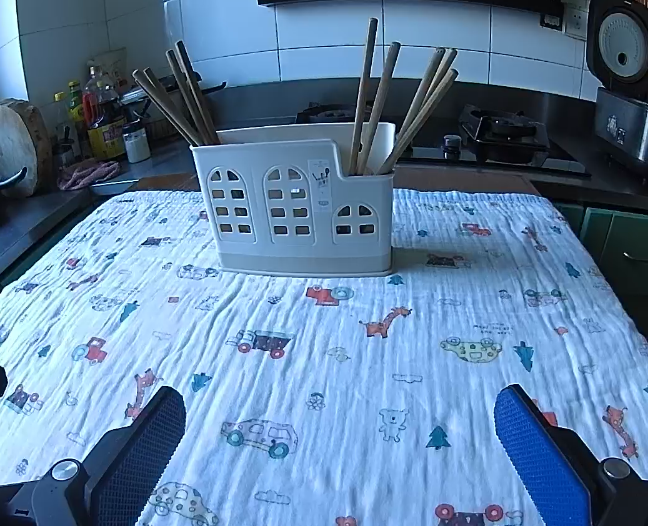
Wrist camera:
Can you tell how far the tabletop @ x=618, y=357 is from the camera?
About 25.3cm.
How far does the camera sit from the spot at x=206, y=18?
About 102.8cm.
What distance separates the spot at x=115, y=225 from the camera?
About 55.3cm.
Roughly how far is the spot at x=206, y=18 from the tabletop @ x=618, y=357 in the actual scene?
About 133.2cm.
